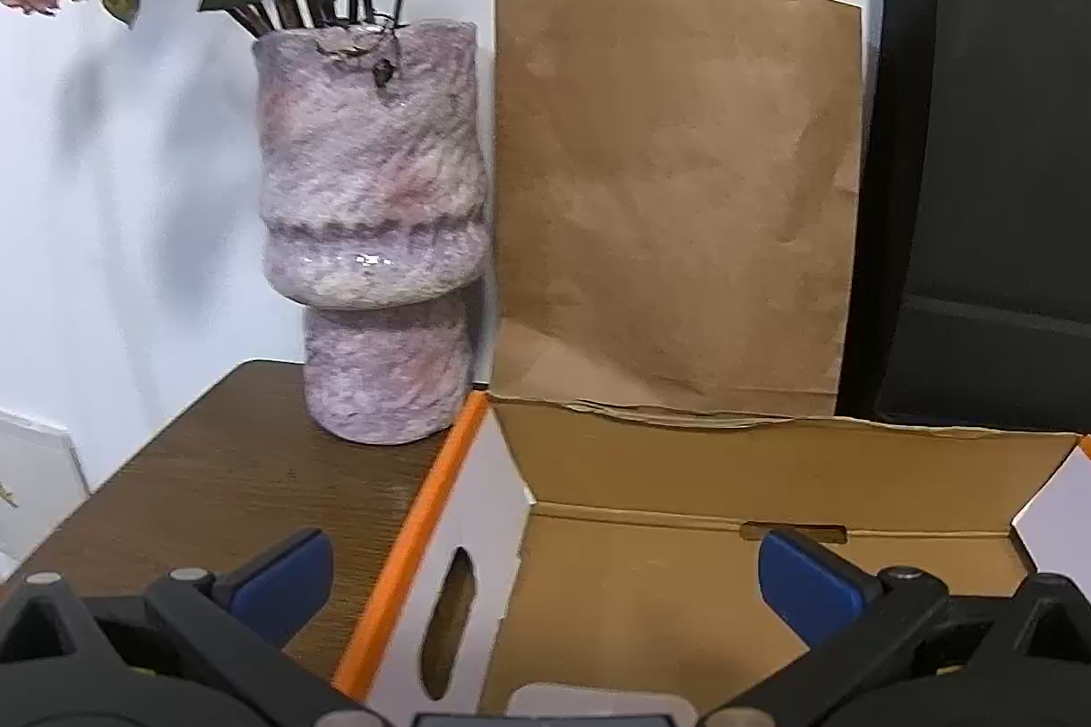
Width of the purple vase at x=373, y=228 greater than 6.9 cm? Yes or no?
Yes

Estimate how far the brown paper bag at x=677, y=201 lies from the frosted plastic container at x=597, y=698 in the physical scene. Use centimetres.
25.0 cm

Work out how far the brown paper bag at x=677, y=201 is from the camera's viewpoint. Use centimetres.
34.5 cm

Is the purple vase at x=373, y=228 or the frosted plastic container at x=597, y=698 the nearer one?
The frosted plastic container

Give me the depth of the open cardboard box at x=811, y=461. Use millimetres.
311 mm

